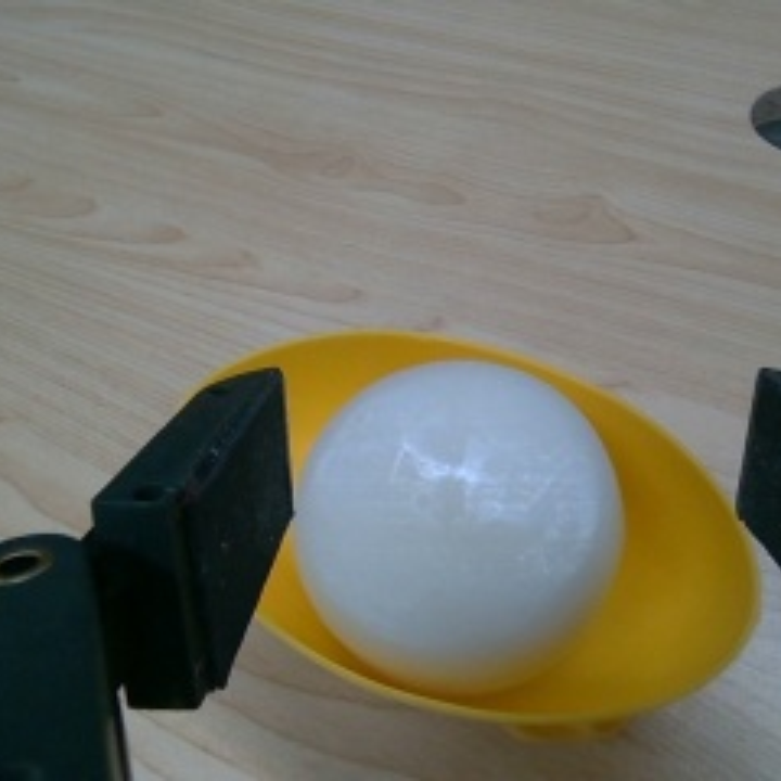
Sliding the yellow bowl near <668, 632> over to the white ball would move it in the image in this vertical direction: up.
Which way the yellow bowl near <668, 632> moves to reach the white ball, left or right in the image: left.
